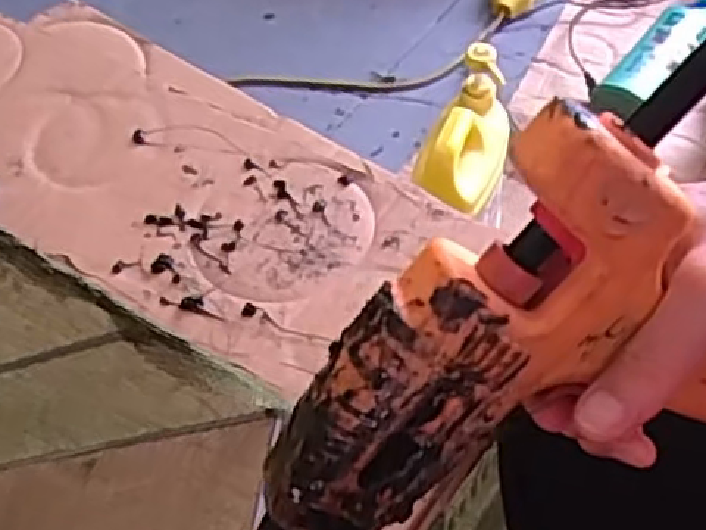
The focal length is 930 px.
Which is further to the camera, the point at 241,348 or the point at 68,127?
the point at 68,127

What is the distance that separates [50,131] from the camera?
67.6 centimetres

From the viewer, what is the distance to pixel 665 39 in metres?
1.141

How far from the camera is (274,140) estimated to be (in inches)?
25.79

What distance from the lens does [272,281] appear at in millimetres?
579

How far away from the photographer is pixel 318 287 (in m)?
0.572

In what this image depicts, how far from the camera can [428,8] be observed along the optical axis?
4.303ft

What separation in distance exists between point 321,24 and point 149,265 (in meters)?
0.774

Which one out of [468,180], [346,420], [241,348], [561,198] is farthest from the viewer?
[468,180]

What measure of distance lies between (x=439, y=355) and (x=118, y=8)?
4.010ft

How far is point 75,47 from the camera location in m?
0.742

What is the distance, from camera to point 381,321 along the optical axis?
26.6cm

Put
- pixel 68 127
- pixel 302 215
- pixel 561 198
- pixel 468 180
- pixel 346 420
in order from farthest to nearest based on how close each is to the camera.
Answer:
pixel 468 180
pixel 68 127
pixel 302 215
pixel 346 420
pixel 561 198

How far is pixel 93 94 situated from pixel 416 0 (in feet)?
2.387

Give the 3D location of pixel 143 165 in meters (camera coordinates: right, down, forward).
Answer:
(-0.142, -0.067, 0.650)

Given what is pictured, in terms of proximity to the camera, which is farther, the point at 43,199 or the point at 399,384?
the point at 43,199

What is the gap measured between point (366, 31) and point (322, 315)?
801 mm

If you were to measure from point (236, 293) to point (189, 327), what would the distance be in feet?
0.120

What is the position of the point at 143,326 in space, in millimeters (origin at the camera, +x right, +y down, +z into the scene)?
(-70, 21, 314)

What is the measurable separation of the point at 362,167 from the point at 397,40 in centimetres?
68.1

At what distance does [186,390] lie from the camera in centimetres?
52.6

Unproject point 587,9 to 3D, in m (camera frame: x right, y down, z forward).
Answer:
(0.319, -0.345, 1.282)

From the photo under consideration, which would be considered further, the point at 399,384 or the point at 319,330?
the point at 319,330
